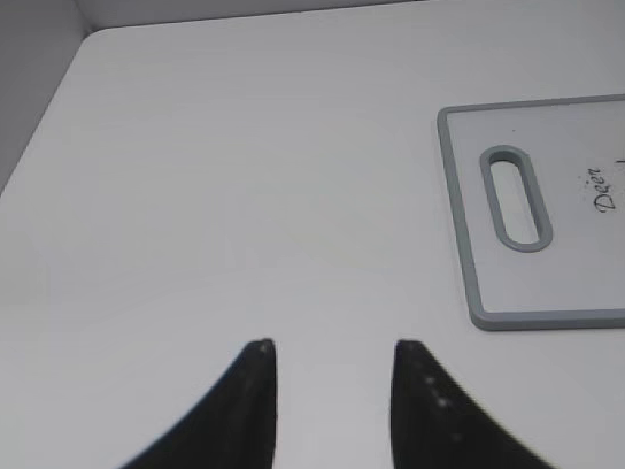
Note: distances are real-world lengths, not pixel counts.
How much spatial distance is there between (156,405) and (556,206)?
32.1 centimetres

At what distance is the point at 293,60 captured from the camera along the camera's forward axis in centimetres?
60.3

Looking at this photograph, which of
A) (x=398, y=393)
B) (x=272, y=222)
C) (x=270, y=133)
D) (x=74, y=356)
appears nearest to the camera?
(x=398, y=393)

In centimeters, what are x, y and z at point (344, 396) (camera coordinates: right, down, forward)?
(2.0, 10.3, 36.0)

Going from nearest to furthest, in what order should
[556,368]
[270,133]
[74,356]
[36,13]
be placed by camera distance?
[556,368]
[74,356]
[270,133]
[36,13]

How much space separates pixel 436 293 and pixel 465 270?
0.028 meters

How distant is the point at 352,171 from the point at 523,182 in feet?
0.460

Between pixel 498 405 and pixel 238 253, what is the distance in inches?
8.56

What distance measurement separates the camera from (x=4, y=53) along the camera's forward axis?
0.536m

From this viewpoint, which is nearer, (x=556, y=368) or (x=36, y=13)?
(x=556, y=368)

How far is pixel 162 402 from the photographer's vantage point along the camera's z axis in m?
0.372

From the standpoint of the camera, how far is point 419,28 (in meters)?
0.612

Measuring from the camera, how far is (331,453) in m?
0.338

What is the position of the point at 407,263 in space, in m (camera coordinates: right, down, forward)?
(0.071, 0.022, 0.418)

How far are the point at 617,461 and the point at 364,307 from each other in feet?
0.572

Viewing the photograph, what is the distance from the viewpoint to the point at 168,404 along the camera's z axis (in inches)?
14.61

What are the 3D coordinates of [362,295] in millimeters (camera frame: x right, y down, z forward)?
(36, 44, 405)

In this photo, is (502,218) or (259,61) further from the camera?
(259,61)

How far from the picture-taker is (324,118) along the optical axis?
53.6 centimetres

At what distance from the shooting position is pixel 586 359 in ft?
1.167

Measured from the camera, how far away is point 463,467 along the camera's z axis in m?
0.073

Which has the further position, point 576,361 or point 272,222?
point 272,222

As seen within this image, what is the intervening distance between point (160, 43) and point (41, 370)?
408 millimetres
